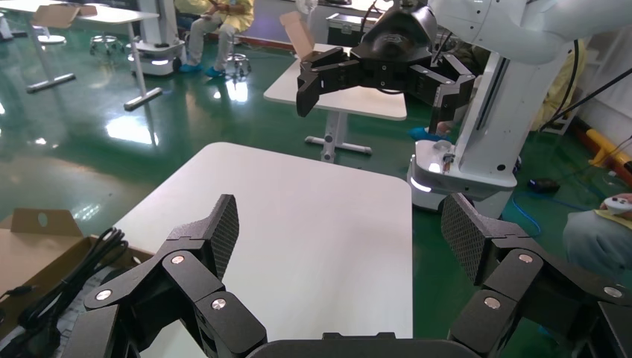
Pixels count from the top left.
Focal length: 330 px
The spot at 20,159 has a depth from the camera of 2.13 m.
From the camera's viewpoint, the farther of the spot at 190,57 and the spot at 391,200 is the spot at 190,57.
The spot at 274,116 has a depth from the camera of 3.03 m.
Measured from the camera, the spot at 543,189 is 2.45 m away.
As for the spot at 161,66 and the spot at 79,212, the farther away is the spot at 161,66.
